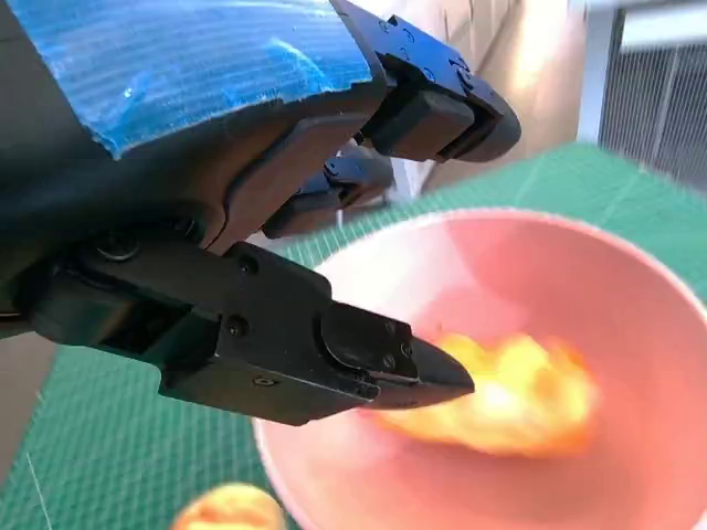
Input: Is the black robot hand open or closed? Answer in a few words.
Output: It is open.
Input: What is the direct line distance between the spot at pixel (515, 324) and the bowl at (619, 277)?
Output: 6.7 cm
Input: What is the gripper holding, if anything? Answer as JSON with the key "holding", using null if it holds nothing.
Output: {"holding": null}
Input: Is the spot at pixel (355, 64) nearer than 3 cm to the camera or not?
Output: No
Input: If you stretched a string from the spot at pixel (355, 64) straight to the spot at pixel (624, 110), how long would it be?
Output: 117.6 cm
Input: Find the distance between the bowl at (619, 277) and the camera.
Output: 21.2 cm
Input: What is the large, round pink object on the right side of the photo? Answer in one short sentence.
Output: It is a pink bowl.
